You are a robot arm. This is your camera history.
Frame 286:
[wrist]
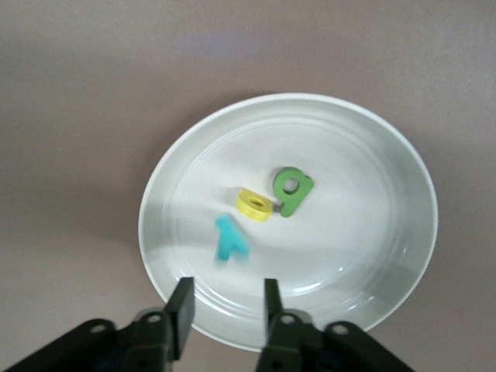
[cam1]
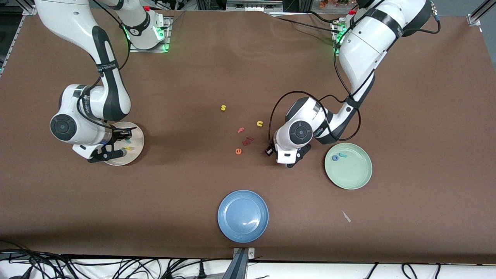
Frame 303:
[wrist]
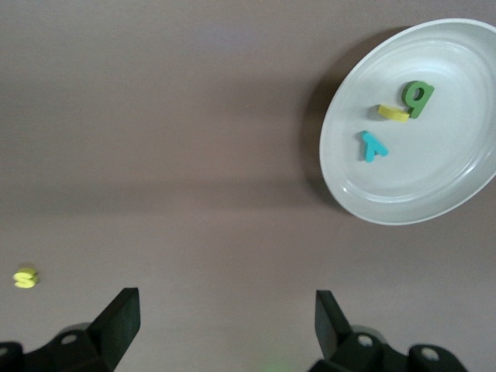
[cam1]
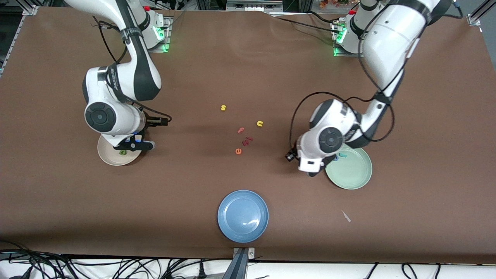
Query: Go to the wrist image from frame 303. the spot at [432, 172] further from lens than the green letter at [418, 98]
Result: Yes.
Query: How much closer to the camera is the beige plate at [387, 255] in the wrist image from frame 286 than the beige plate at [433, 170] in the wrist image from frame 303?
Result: 4.1 inches.
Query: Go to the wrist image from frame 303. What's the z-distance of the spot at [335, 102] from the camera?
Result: 10.4 inches.
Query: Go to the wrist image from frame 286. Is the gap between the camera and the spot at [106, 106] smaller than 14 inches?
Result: Yes.
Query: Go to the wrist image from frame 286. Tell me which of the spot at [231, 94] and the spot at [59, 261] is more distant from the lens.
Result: The spot at [59, 261].
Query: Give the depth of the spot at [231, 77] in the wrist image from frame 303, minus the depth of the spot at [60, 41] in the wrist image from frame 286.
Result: 3.7 inches.
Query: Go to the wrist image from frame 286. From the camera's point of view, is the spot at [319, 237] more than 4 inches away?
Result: Yes.
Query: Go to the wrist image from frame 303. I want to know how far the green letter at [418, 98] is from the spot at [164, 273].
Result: 13.4 inches.
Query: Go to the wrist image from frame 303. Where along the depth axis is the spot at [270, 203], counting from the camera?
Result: 13.2 inches.
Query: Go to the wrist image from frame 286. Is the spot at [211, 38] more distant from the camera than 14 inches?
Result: No.
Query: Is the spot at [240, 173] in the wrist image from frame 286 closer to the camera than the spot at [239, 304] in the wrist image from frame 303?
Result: Yes.
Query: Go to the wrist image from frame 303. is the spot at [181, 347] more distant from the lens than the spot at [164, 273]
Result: Yes.
